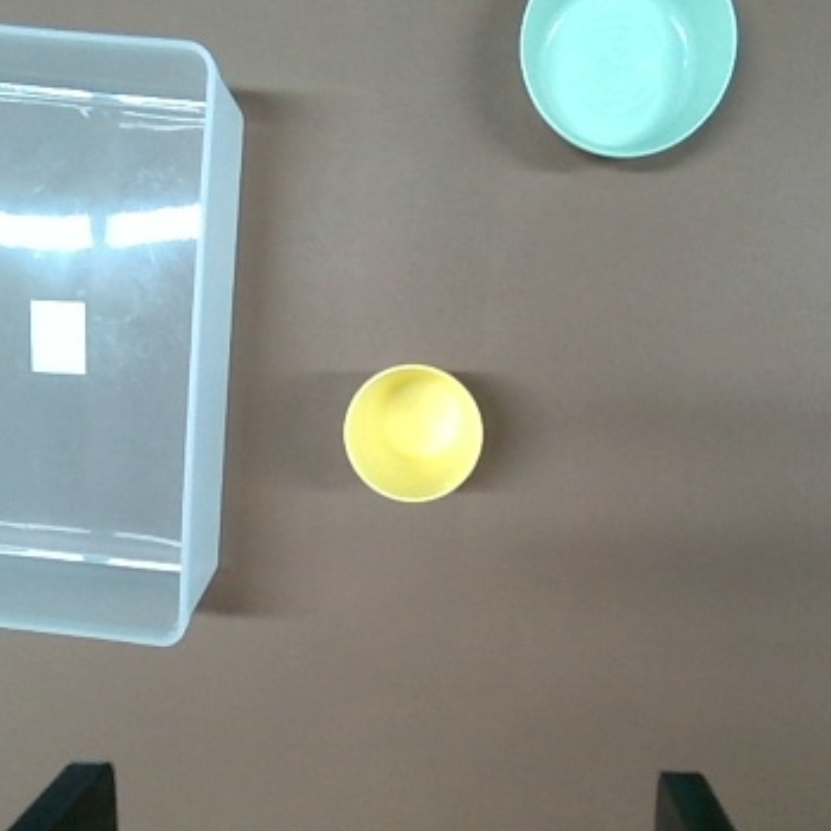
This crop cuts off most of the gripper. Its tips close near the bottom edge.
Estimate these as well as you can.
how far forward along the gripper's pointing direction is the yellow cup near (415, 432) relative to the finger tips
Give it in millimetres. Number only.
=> 424
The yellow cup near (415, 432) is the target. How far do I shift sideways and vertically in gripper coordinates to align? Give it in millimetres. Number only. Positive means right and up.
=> -9, 53
